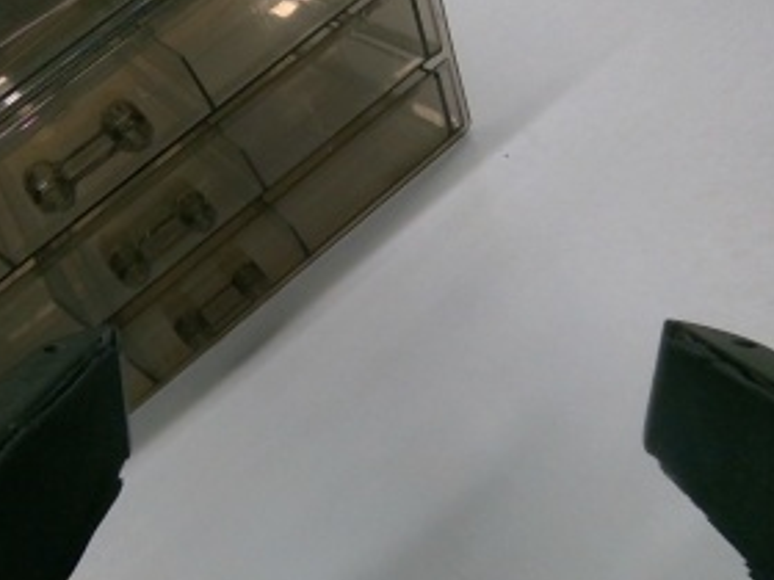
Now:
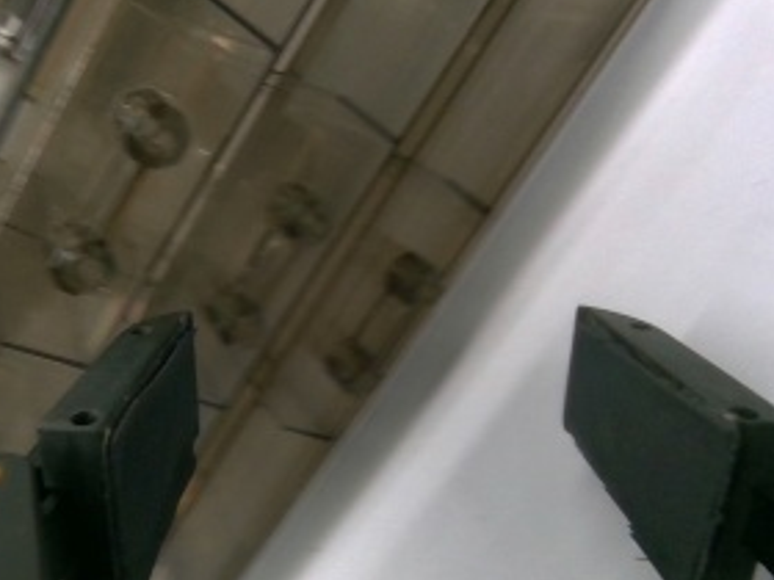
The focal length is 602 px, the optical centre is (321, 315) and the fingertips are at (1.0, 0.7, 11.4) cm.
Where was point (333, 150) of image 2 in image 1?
[224, 184]
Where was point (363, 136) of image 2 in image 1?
[246, 180]
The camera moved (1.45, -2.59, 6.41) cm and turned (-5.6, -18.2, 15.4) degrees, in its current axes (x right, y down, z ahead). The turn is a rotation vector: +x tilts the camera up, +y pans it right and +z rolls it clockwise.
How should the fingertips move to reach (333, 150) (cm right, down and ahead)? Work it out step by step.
Match in image 1: (224, 184)
Lens distortion: small
Corrected for the turn = (224, 184) rotated by (5.6, 18.2, -15.4) degrees = (375, 128)
Parallax in x = 375 − 333 = 42 px
Pixels from centre = 375 − 321 = 54 px
Depth = (focal length × move right − pixels from centre × move ahead) / parallax = (602 × 1.45 − 54 × 6.41) / 42 = (872.9 − 346.14) / 42 = 526.76 / 42 = 12.5 cm
Right of the camera = (x − centre x) × depth / focal length = (333 − 321) × 12.5 / 602 = 0.2 cm
Down from the camera = (y − centre y) × depth / focal length = (150 − 315) × 12.5 / 602 = -3.4 cm
From the fingertips = (right, down, depth) − fingertips = (0.2, -3.4, 12.5) − (1.0, 0.7, 11.4) = (-0.8, -4.1, 1.1) cm
If I closed now, would that point be between the fingertips? no
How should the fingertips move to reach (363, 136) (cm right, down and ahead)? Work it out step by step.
Match in image 1: (246, 180)
Lens distortion: small
Corrected for the turn = (246, 180) rotated by (5.6, 18.2, -15.4) degrees = (395, 116)
Parallax in x = 395 − 363 = 32 px
Pixels from centre = 395 − 321 = 74 px
Depth = (focal length × move right − pixels from centre × move ahead) / parallax = (602 × 1.45 − 74 × 6.41) / 32 = (872.9 − 474.34) / 32 = 398.56 / 32 = 12.5 cm
Right of the camera = (x − centre x) × depth / focal length = (363 − 321) × 12.5 / 602 = 0.9 cm
Down from the camera = (y − centre y) × depth / focal length = (136 − 315) × 12.5 / 602 = -3.7 cm
From the fingertips = (right, down, depth) − fingertips = (0.9, -3.7, 12.5) − (1.0, 0.7, 11.4) = (-0.1, -4.4, 1.1) cm
If I closed now, would that point be between the fingertips? no
